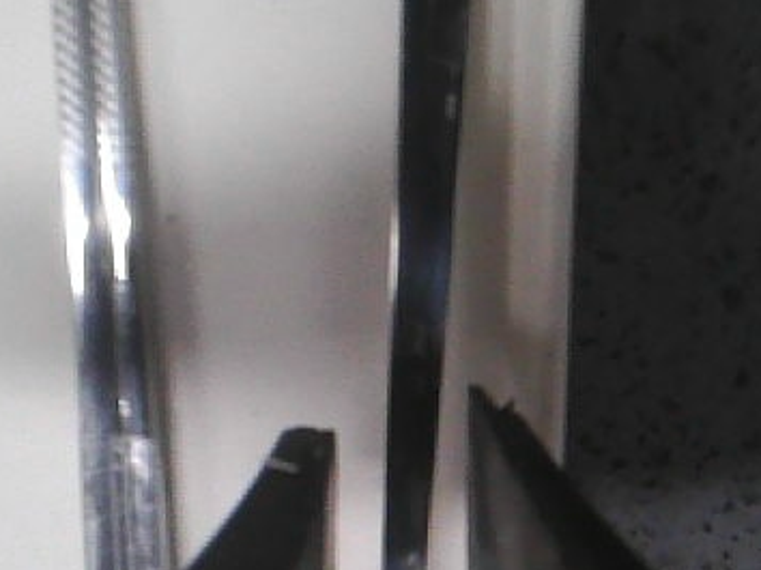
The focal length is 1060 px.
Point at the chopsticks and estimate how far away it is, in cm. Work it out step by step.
Location: (104, 153)
Edges: (63, 222), (149, 217)
Apparent span = sqrt((149 - 63)**2 + (222 - 217)**2) = 86 px
Physical span ~ 1.1 cm
Depth = focal length * physical span / apparent span = 1060 * 1.1 / 86 = 13.6 cm
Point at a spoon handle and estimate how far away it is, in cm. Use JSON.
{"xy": [437, 110], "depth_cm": 13.0}
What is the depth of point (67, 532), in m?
0.147
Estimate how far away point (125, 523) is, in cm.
14.7
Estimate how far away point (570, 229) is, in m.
0.137
